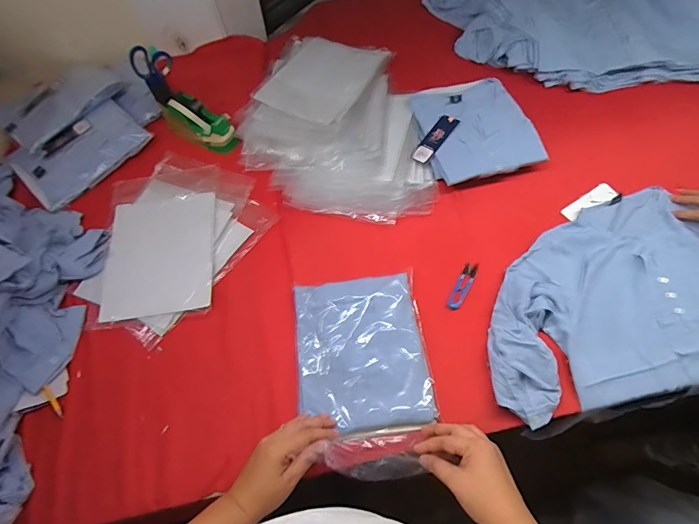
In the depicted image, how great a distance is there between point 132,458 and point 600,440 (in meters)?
1.379

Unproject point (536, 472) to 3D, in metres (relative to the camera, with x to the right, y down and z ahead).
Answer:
(0.643, 0.725, 1.324)

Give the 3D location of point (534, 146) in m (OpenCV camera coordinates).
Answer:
(0.367, -0.229, 0.764)

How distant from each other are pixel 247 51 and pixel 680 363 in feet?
3.897

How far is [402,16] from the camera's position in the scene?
109.2cm

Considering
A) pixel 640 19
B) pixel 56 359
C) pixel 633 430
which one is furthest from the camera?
pixel 633 430

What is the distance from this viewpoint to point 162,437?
1.978 feet

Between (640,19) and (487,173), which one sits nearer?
(487,173)

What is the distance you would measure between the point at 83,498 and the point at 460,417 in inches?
22.74

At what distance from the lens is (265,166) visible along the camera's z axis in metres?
0.834

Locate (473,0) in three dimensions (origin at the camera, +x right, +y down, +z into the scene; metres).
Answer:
(0.327, -0.692, 1.016)

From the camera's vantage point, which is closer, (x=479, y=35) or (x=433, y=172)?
(x=433, y=172)

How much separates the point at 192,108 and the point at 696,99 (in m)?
1.162

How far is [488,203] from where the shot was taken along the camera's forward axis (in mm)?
783

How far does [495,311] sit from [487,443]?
238 millimetres

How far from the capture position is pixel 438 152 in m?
0.802

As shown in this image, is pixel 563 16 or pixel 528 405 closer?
pixel 528 405

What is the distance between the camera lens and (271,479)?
0.491 metres

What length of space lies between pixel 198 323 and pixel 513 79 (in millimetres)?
909

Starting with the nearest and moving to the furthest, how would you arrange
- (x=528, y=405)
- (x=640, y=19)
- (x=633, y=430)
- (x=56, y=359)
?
(x=528, y=405), (x=56, y=359), (x=640, y=19), (x=633, y=430)

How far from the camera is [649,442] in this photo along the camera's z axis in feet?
3.896

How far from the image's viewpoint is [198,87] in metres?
0.957

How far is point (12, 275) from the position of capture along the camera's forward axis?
617mm
